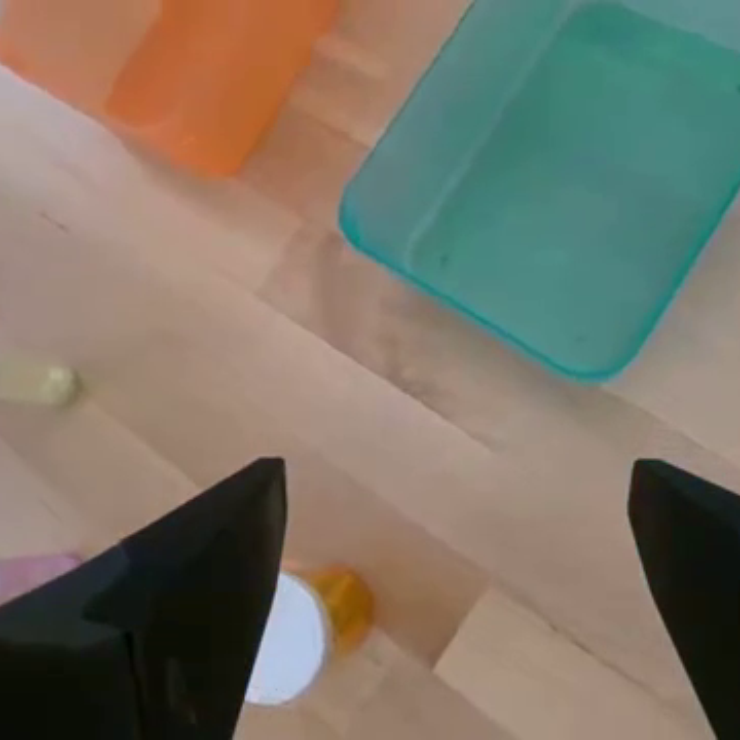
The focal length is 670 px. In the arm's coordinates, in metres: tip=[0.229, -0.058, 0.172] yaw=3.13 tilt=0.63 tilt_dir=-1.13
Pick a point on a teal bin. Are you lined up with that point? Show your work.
Teal bin: pixel (547, 181)
Going straight down, the gripper lands at: (567, 497)
Error right in the image: about -0.004 m
Error up in the image: about 0.146 m
Image right, in the arm's axes = (cos(yaw), sin(yaw)) = (cos(3.13), sin(3.13)) = (-1.000, 0.012)
Image up, in the arm's axes = (-sin(yaw), cos(yaw)) = (-0.012, -1.000)
Move = error right * image right + error up * image up = -0.004 * (-1.000, 0.012) + 0.146 * (-0.012, -1.000) = (0.002, -0.146) m
Target = tip + move = (0.229, -0.058) + (0.002, -0.146) = (0.231, -0.204) m
Distance to move = sqrt(0.002^2 + (-0.146)^2) = 0.146 m
Lined up (within 0.02 m)? 0.146 >= 0.02, so no
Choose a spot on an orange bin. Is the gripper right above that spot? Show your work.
Orange bin: pixel (165, 75)
Going straight down, the gripper lands at: (567, 497)
Error right in the image: about -0.218 m
Error up in the image: about 0.240 m
Image right, in the arm's axes = (cos(yaw), sin(yaw)) = (cos(3.13), sin(3.13)) = (-1.000, 0.012)
Image up, in the arm's axes = (-sin(yaw), cos(yaw)) = (-0.012, -1.000)
Move = error right * image right + error up * image up = -0.218 * (-1.000, 0.012) + 0.240 * (-0.012, -1.000) = (0.215, -0.243) m
Target = tip + move = (0.229, -0.058) + (0.215, -0.243) = (0.444, -0.301) m
Distance to move = sqrt(0.215^2 + (-0.243)^2) = 0.324 m
Lined up (within 0.02 m)? 0.324 >= 0.02, so no
